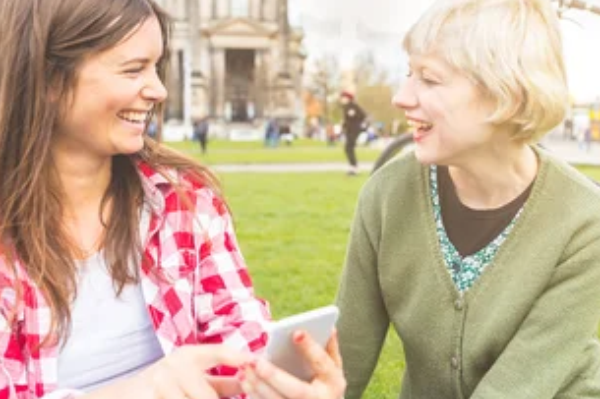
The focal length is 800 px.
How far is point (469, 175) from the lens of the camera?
1885 millimetres

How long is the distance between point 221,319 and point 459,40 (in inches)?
30.7

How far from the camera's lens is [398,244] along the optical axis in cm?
191

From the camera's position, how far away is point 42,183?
1622 millimetres

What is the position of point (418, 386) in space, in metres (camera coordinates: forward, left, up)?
(1.98, -0.29, -0.45)

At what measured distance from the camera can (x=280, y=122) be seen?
164 feet

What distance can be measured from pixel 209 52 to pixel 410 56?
1975 inches

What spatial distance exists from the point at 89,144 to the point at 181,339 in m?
0.45

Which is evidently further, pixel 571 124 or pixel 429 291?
pixel 571 124

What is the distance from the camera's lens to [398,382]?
3.53m

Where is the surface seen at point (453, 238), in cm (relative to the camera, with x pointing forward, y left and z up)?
(189, -36, -9)

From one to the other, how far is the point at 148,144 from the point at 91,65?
0.32 m

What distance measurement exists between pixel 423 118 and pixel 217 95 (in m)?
49.7

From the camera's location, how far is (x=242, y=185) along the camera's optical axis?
13334 mm

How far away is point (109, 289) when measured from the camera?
1.69m

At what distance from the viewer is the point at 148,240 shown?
1.73 metres

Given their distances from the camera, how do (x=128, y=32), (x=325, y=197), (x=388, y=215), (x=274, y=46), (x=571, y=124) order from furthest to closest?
1. (x=274, y=46)
2. (x=571, y=124)
3. (x=325, y=197)
4. (x=388, y=215)
5. (x=128, y=32)

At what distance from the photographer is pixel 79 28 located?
5.13 ft

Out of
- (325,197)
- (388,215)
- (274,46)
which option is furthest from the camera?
(274,46)

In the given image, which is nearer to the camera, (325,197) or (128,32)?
(128,32)

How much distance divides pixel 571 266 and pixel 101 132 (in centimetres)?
103

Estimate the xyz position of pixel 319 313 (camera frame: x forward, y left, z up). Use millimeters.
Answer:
(1366, -34, -190)

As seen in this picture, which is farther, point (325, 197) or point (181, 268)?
point (325, 197)
